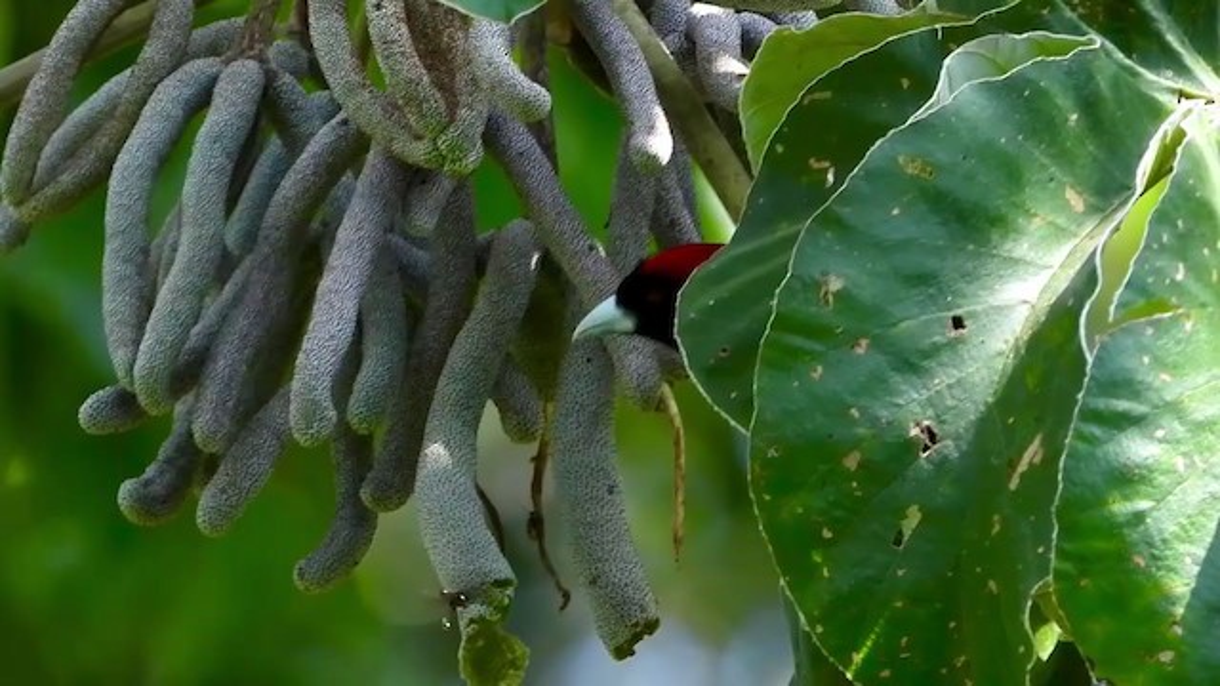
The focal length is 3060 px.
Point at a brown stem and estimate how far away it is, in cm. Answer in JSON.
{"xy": [536, 511], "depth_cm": 87.6}
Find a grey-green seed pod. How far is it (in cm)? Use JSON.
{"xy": [462, 420], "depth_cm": 77.8}
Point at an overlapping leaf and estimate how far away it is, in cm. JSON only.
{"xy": [805, 189], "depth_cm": 71.2}
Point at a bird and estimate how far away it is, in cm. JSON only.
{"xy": [647, 296], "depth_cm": 84.2}
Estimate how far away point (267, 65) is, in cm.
84.9
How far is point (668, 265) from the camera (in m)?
0.868
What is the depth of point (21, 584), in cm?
113.9
